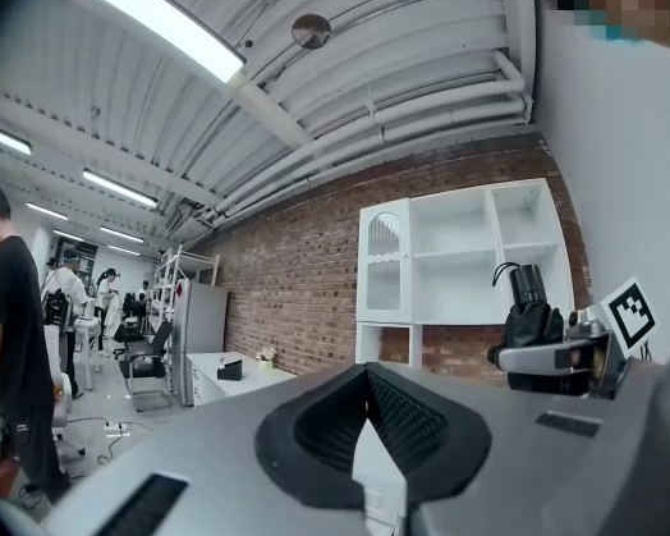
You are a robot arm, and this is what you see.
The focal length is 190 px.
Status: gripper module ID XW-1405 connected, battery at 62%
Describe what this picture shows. A wide-angle view of a workshop-like room with a brick wall, white shelving, a robotic device in the foreground and several people in the background on the left.
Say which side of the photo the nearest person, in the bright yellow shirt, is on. The left, but the shirt is black
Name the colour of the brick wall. Reddish brown
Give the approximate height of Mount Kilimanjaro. About 5,895 metres
camera to the spot located at (531, 319) distance pls 0.149m.
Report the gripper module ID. XW-1405
